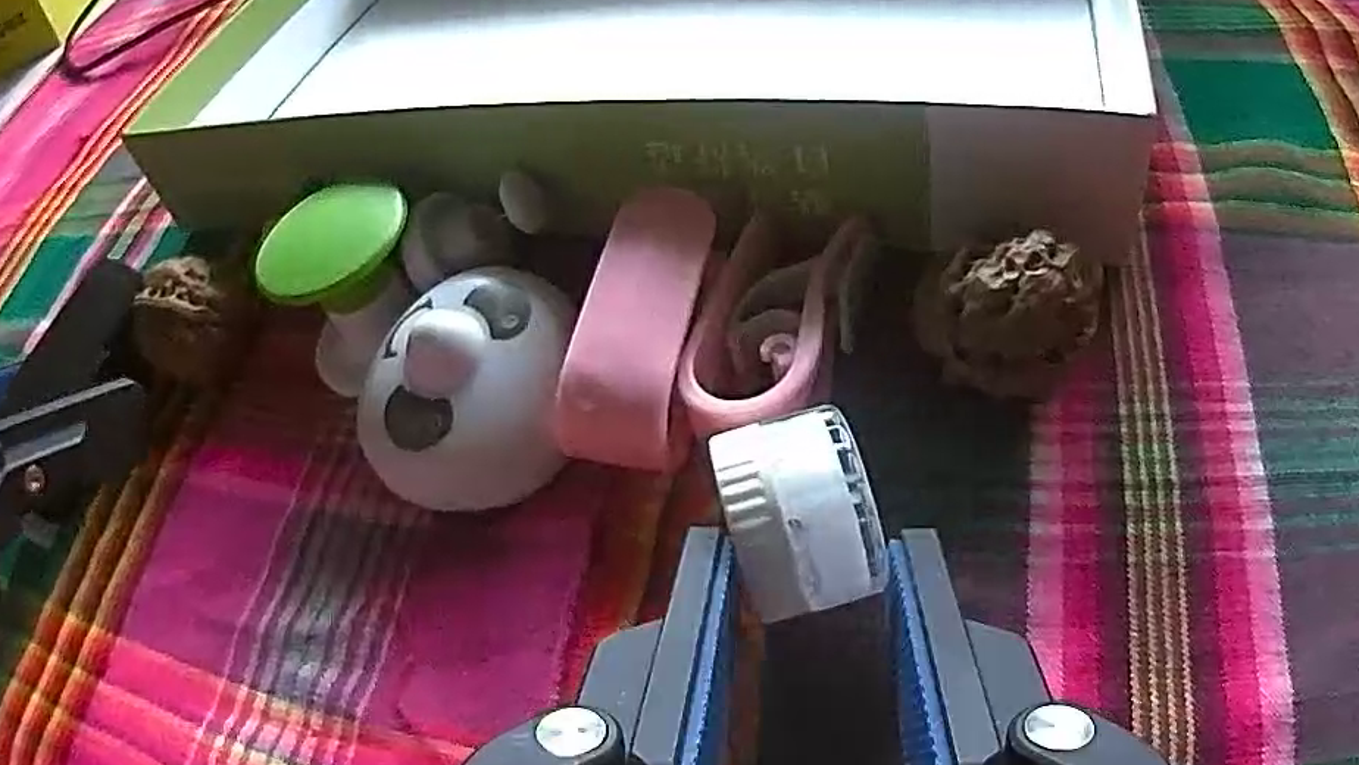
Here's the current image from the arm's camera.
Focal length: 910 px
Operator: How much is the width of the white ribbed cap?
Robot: 1.9 cm.
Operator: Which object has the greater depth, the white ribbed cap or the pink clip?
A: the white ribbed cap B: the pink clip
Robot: B: the pink clip
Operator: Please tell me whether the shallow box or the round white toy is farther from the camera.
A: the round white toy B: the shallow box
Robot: B: the shallow box
